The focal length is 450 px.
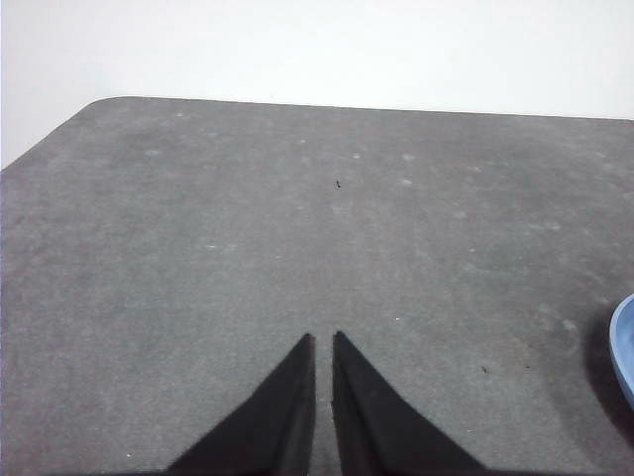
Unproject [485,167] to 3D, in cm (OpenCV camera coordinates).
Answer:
(19.5, -8.7, 54.6)

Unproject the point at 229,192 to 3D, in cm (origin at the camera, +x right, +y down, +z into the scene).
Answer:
(-9.6, -4.6, 45.2)

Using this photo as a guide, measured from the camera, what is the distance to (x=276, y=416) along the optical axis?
81 millimetres

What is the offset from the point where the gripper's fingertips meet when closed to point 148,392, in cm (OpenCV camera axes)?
(-9.8, 5.5, 12.5)

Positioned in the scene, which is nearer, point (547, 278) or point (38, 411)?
point (38, 411)

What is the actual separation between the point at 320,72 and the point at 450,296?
1.566 feet

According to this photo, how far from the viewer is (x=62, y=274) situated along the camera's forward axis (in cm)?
33.0

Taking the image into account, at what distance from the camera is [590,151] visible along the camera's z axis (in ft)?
2.017

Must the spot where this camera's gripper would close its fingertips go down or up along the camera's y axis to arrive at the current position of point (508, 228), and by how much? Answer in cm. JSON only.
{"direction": "up", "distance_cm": 3.9}

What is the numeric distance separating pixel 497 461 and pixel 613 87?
0.725 m

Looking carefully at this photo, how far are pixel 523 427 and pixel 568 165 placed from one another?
1.402 feet

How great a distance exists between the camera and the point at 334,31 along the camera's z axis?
0.663 m

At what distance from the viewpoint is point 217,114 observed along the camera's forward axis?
0.657 m

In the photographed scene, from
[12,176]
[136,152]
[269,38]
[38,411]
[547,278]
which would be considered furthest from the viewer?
[269,38]

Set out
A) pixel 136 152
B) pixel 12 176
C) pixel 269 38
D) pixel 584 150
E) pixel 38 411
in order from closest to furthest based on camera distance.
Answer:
pixel 38 411 < pixel 12 176 < pixel 136 152 < pixel 584 150 < pixel 269 38

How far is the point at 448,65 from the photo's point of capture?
0.698 metres

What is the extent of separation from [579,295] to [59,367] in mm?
357

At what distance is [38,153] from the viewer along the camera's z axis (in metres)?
0.505

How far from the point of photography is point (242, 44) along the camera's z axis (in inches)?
26.25

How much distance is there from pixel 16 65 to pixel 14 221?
412 millimetres

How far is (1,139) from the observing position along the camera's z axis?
71.7 cm

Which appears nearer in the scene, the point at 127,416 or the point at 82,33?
the point at 127,416

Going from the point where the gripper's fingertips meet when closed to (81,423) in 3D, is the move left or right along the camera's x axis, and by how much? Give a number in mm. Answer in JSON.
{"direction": "left", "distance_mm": 124}

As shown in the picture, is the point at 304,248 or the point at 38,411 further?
the point at 304,248

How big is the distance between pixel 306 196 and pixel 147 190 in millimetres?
158

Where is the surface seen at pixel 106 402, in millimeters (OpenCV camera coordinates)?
(-116, 87, 241)

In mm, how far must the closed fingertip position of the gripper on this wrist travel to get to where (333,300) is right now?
199
